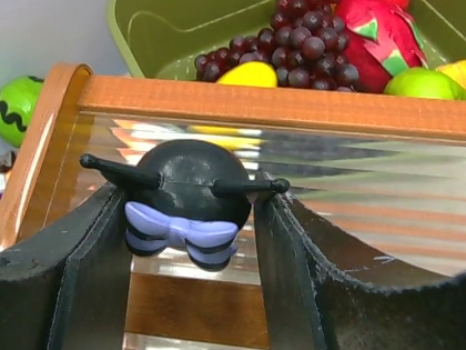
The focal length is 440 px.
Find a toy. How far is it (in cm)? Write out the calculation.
Location: (14, 102)
Edges: (2, 136), (23, 76)
Span in the image = √((23 - 2)² + (136 - 76)²) = 64 px
True span ≈ 6.8 cm
Depth = focal length × true span / span in the image = 440 × 6.8 / 64 = 46.8 cm
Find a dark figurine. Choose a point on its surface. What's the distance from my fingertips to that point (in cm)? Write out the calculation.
Where the fingertips would meet: at (195, 179), depth ≈ 14.9 cm
Dark figurine: at (189, 187), depth ≈ 12.1 cm
Ahead = object depth - fingertip depth = 12.1 - 14.9 = -2.8 cm
Right of the fingertips ≈ -0.2 cm
Down from the fingertips ≈ -0.1 cm
Total distance = √(ahead² + right² + down²) = √((-2.8)² + (-0.2)² + (-0.1)²) = 2.8 cm
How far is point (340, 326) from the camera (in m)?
0.053
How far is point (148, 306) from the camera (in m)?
0.148
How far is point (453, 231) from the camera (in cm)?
16.1
